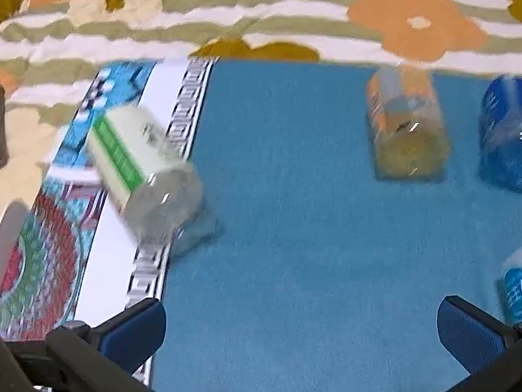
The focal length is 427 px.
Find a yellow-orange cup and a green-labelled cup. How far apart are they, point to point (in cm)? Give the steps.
Yellow-orange cup: at (404, 129), depth ≈ 29.1 cm
Green-labelled cup: at (142, 166), depth ≈ 25.7 cm
Gap across the image ≈ 17.6 cm
Depth gap = 29.1 - 25.7 = 3.4 cm
Distance = √(gap across the image² + depth gap²) = √(17.6² + 3.4²) = 17.9 cm
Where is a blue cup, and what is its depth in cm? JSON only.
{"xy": [515, 134], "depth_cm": 29.2}
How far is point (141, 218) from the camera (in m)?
0.262
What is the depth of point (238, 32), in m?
0.764
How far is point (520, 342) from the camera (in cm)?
8.6
